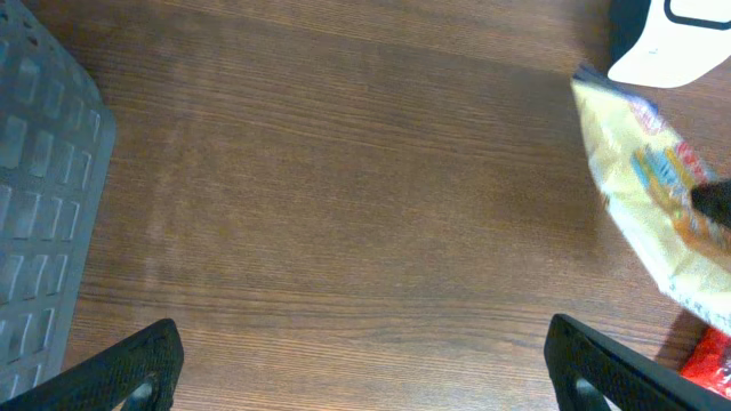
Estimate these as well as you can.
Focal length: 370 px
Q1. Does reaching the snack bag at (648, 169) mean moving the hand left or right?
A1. Right

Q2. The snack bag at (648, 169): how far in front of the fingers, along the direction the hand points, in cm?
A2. 17 cm

